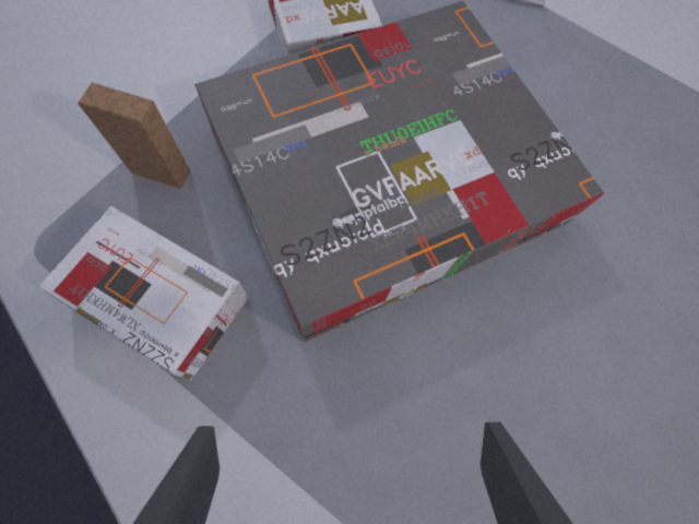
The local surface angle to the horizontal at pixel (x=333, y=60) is 0°.
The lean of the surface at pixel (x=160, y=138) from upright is 0°.
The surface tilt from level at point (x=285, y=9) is 0°.
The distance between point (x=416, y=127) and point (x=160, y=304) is 8 inches.
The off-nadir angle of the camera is 20°.
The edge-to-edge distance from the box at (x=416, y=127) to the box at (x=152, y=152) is 1 inch.
